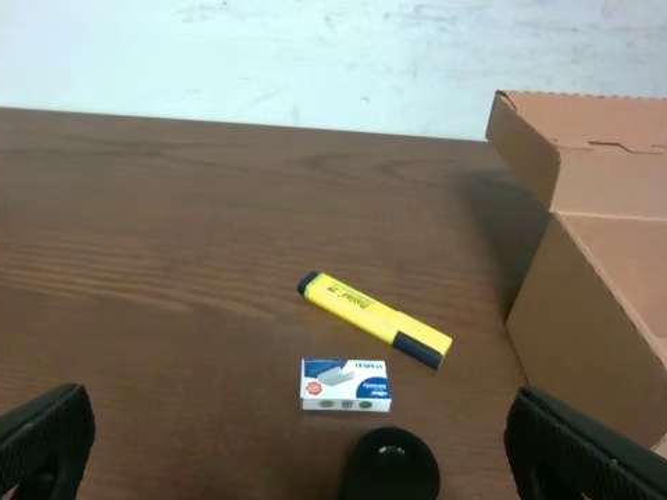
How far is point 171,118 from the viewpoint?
0.605m

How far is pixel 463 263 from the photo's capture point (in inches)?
15.74

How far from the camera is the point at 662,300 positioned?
1.069ft

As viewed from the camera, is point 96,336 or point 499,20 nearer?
point 96,336

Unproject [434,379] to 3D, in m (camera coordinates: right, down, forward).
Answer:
(0.065, 0.084, 0.298)

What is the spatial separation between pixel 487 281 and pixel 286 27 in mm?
377

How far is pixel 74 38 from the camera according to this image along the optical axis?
0.545 meters

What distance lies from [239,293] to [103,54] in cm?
42.1

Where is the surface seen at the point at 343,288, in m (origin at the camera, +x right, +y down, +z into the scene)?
(0.007, 0.028, 0.337)

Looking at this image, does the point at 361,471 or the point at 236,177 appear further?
the point at 236,177

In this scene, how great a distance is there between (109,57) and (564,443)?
0.647 m

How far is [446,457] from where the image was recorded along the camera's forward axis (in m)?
0.256

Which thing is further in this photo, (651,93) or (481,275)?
(651,93)

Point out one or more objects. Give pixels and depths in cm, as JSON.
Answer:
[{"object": "dark rounded form", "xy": [389, 465], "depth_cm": 23.2}]

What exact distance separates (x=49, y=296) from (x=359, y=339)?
9.22 inches

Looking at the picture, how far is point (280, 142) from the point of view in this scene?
0.567 metres

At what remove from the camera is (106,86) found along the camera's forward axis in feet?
1.909

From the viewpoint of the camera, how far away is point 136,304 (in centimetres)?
32.6
